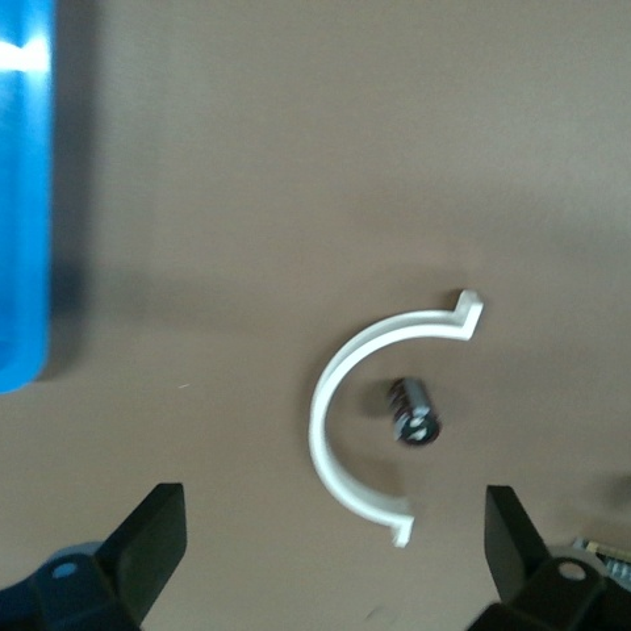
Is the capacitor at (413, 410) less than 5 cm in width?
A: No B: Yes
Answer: B
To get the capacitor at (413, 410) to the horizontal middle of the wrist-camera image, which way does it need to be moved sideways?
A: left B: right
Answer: A
